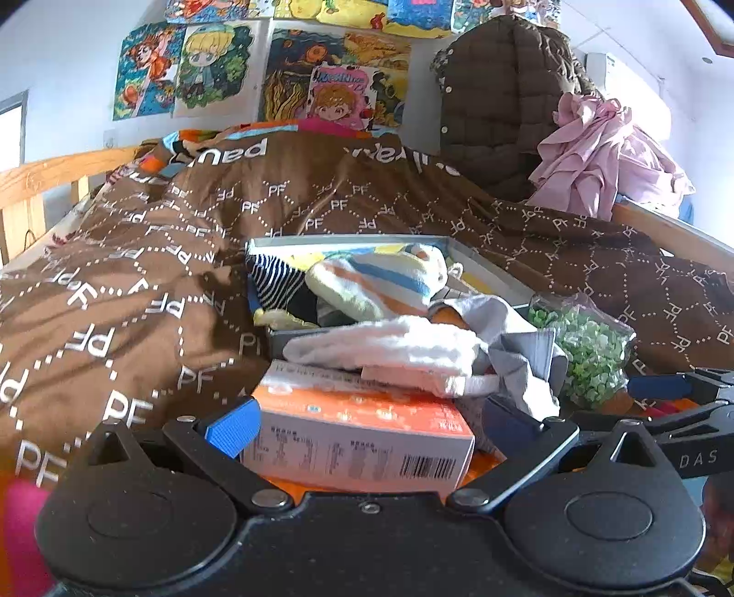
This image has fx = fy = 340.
[request] Pixel (x=536, y=92): more than 52 cm from the lens or not?
[reply] yes
[request] closer one? pixel (x=204, y=304) / the orange box at (x=362, y=427)
[reply] orange box at (x=362, y=427)
[request] What's the distance from my viewpoint to pixel (x=342, y=164), in cm? Number only.
[reply] 69.3
[request] How far is pixel (x=454, y=437) from where the picture was taken, in cm? Number only.
[reply] 17.5
[request] In this picture, how far from the camera is pixel (x=366, y=408), in cm? Number only.
[reply] 18.9
[request] Estimate the distance that separates the orange box at (x=362, y=427) and pixel (x=454, y=437). Use cm. Number only.
[reply] 5.1
[request] Estimate the distance from the camera to pixel (x=170, y=259). Use cm. Number only.
[reply] 33.2
